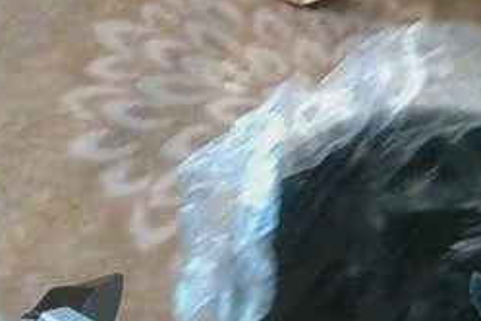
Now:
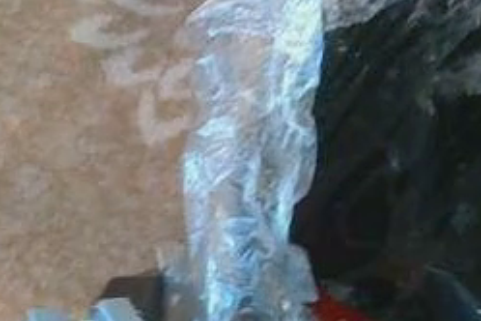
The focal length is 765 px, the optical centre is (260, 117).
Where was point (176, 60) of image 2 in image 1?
[166, 171]
